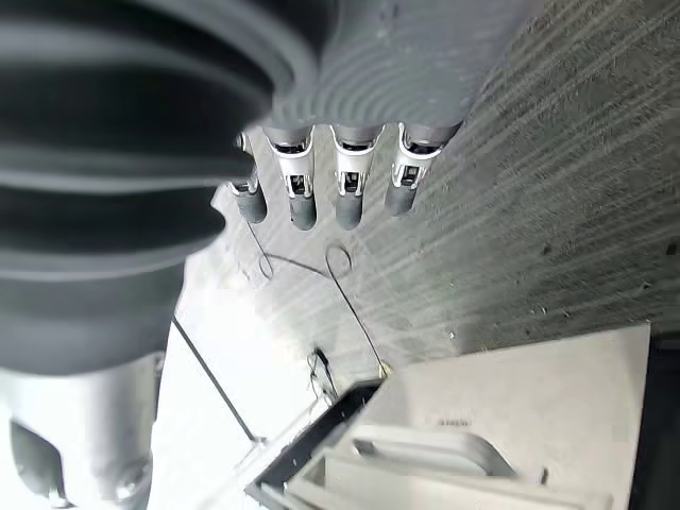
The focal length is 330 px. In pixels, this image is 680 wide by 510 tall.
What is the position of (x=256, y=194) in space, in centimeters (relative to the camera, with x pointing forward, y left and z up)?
(20.3, 4.1, 4.6)

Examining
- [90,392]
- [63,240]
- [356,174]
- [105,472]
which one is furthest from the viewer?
[356,174]

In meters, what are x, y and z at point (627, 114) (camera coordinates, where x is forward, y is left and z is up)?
(0.498, -0.452, 0.234)

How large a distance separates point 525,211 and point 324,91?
70.2cm

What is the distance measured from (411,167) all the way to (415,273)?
31.35 inches

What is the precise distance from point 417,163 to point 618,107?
1.859ft

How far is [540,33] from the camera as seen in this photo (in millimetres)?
534

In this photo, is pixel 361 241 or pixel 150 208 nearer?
pixel 150 208

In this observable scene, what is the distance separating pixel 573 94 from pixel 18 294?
0.71 m

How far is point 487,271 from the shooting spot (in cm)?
76.4

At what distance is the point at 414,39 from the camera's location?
0.06 metres

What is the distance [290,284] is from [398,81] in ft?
4.49

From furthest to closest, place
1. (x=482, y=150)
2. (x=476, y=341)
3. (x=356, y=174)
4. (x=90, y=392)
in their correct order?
(x=476, y=341)
(x=482, y=150)
(x=356, y=174)
(x=90, y=392)

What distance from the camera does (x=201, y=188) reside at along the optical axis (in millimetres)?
69

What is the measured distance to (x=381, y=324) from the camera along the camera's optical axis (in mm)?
1125

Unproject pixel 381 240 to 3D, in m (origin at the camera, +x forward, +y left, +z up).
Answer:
(0.966, -0.166, 0.087)

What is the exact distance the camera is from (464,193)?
0.73 m

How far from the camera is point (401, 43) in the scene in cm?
6.1

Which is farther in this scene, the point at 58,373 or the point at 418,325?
the point at 418,325

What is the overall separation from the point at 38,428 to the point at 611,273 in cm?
77.4

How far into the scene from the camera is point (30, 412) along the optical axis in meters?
0.09

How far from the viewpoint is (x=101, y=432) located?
8.7 cm

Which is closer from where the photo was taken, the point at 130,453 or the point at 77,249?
the point at 77,249
